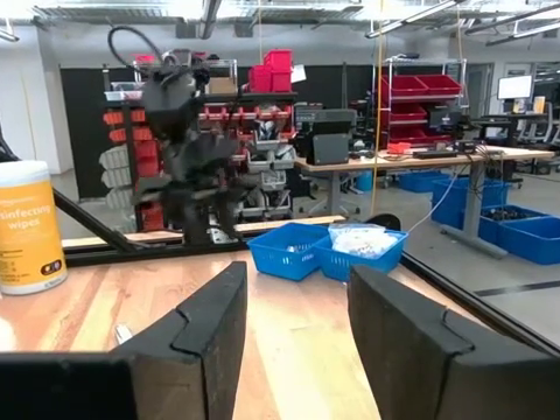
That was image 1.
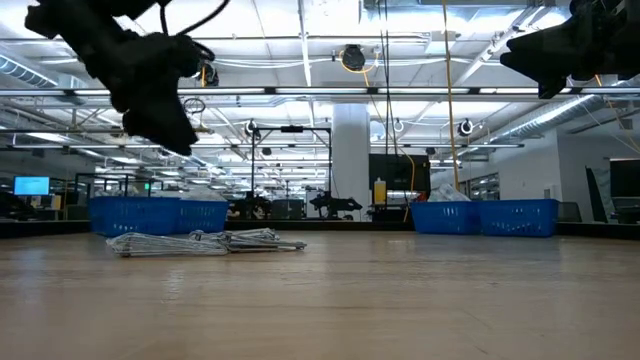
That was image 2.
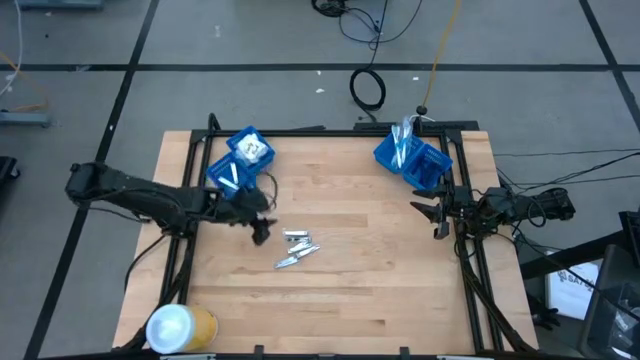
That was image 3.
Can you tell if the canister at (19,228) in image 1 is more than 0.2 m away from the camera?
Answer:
yes
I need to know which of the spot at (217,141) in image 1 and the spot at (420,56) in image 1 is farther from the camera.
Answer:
spot at (420,56) in image 1
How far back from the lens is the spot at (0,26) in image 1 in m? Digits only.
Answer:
4.67
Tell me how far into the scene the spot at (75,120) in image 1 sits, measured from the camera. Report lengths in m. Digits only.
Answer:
4.30
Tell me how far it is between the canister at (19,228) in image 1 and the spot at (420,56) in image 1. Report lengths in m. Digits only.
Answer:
5.85
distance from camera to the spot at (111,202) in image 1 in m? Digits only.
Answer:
2.88
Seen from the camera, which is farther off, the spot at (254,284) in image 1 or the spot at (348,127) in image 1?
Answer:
spot at (348,127) in image 1
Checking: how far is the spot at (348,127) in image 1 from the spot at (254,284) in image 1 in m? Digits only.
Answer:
2.08
